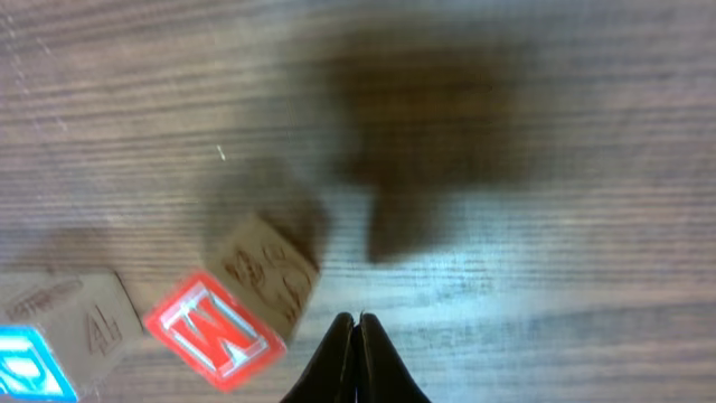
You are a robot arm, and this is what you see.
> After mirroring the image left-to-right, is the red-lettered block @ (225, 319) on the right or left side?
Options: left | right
right
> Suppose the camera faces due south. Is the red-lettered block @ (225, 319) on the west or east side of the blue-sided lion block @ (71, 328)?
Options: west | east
west
